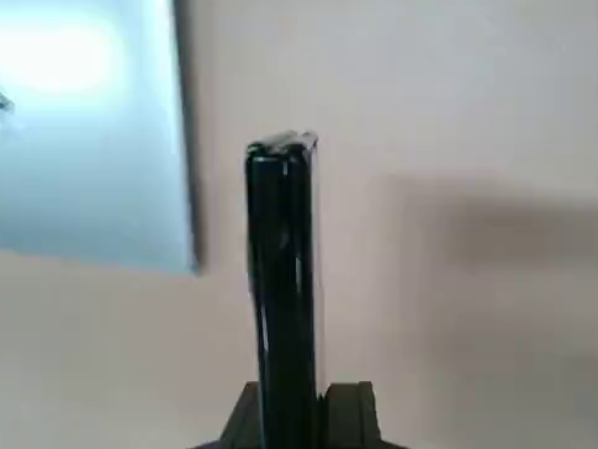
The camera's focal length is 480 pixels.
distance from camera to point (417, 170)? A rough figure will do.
0.25 meters.
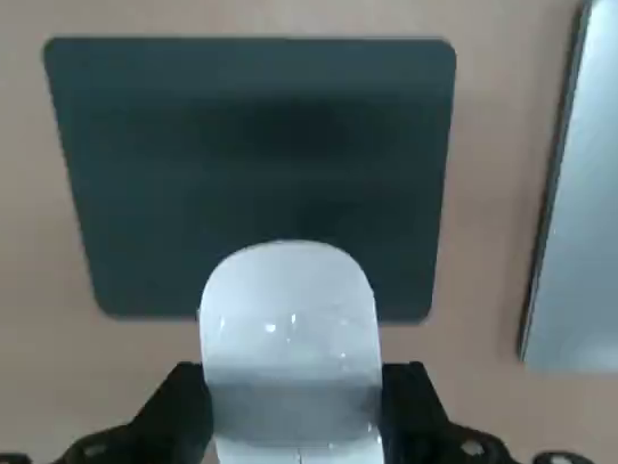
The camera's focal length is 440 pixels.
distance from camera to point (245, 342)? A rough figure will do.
0.13 meters.
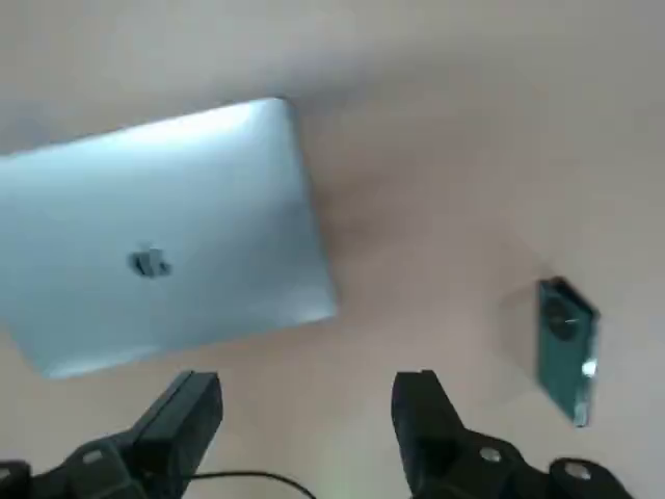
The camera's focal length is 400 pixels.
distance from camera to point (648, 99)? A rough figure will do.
0.35 meters.
